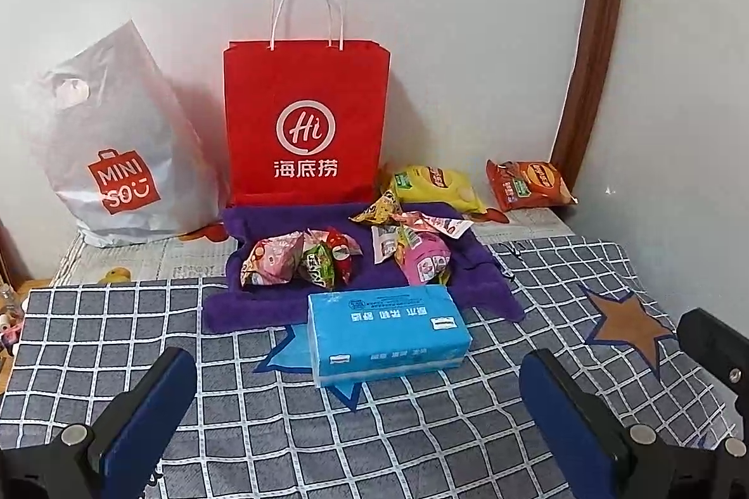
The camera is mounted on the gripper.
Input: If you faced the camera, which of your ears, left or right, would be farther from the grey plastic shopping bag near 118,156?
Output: Left.
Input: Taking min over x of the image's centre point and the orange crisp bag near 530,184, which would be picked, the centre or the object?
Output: The centre.
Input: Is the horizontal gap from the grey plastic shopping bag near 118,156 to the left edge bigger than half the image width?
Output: No.
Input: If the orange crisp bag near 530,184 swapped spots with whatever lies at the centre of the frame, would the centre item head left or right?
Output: Right.
